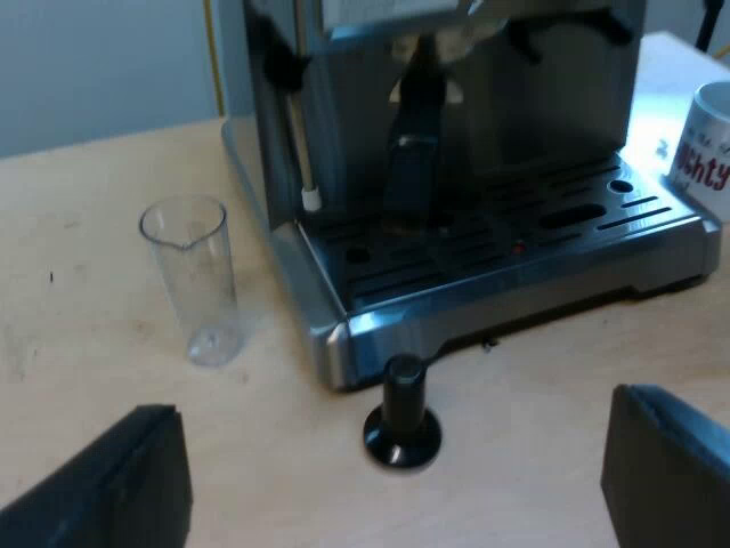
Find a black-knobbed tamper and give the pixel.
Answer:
(402, 417)

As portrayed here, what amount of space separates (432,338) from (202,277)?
0.154 meters

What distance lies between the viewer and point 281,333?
50.7 centimetres

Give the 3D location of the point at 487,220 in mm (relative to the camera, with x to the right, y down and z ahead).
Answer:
(84, -53, 514)

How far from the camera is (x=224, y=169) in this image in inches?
26.28

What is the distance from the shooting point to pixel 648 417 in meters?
0.103

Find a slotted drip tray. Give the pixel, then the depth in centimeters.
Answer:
(536, 228), 50.6 centimeters

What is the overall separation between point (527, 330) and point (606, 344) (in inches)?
2.19

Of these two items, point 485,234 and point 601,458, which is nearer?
point 601,458

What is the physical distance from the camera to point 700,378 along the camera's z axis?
47.6 cm

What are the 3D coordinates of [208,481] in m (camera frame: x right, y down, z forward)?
(-0.100, 0.114, 0.419)

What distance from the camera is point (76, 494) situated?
85 mm

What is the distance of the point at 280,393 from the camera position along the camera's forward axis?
1.533 feet

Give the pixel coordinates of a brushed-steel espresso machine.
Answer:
(480,126)

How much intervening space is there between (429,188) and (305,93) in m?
0.179

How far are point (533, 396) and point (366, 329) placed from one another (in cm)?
12.4

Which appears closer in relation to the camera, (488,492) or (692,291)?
(488,492)

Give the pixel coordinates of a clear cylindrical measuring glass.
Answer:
(193, 280)

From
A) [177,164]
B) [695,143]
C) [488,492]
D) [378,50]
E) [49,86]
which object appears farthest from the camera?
[49,86]

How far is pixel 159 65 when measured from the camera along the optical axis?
1022 mm

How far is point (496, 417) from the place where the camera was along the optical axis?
45.2cm
